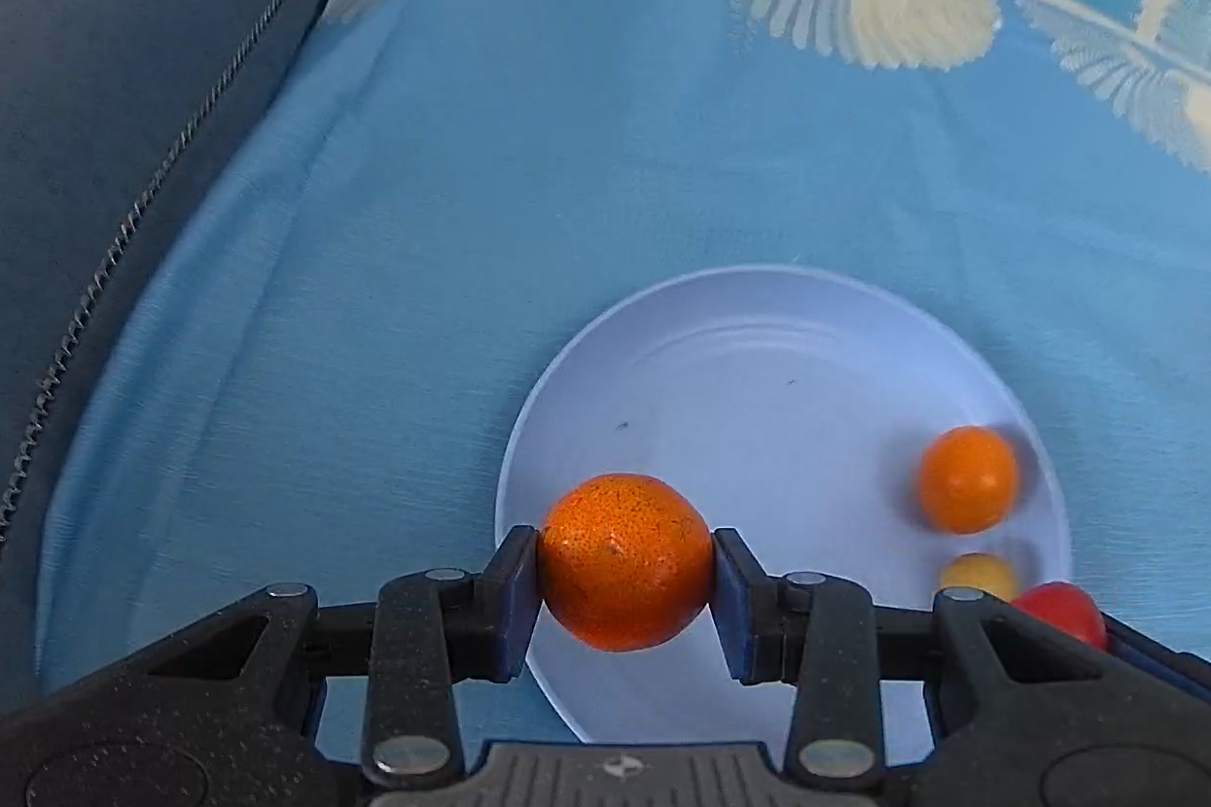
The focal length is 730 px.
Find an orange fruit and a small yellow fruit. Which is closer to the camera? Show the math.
Orange fruit: at (624, 555), depth ≈ 12.5 cm
Small yellow fruit: at (986, 569), depth ≈ 21.5 cm
Depths: 12.5 < 21.5
Closer to the camera: orange fruit
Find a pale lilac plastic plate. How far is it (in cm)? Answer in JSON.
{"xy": [786, 398], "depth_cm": 26.1}
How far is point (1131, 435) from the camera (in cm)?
27.3
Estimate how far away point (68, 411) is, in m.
0.21
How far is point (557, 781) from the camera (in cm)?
5.8
